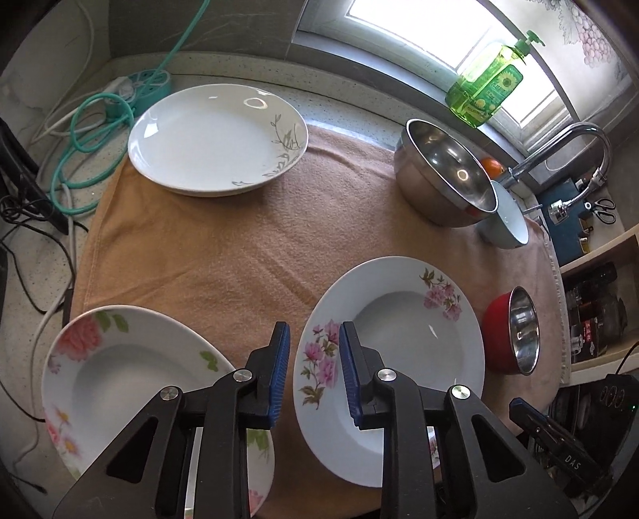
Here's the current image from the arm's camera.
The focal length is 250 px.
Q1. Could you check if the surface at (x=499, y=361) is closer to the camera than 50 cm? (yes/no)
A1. yes

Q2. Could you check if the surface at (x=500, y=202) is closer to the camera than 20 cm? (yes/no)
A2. no

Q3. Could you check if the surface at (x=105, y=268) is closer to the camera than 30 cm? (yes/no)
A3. yes

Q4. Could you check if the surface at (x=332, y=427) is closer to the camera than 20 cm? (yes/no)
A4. yes

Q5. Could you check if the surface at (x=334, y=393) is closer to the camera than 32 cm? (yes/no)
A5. yes

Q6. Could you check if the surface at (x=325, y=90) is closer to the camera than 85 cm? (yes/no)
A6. yes

